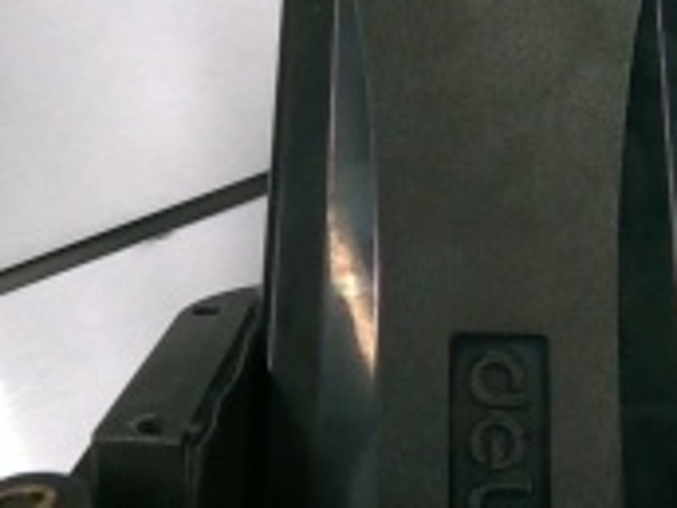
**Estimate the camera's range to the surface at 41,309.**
It's about 12.1 centimeters away.

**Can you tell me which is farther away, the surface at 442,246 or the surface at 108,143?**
It's the surface at 108,143.

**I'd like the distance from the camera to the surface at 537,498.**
Close to 7.4 centimeters.

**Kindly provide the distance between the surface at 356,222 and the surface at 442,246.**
approx 0.9 centimeters

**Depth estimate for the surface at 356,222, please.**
I'd estimate 8.3 centimeters.

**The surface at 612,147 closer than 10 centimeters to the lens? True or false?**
true

